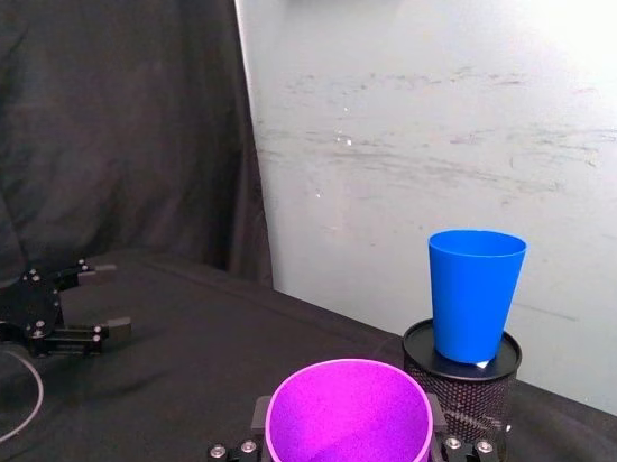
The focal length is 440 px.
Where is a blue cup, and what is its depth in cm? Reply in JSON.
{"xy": [476, 264], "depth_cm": 27.0}
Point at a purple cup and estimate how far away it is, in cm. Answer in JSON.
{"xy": [349, 421], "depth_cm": 16.8}
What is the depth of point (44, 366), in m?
0.49
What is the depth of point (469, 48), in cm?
62.9
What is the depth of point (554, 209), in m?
0.61
